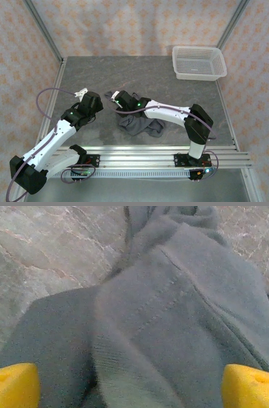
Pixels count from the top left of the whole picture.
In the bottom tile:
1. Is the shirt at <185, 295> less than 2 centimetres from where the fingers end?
no
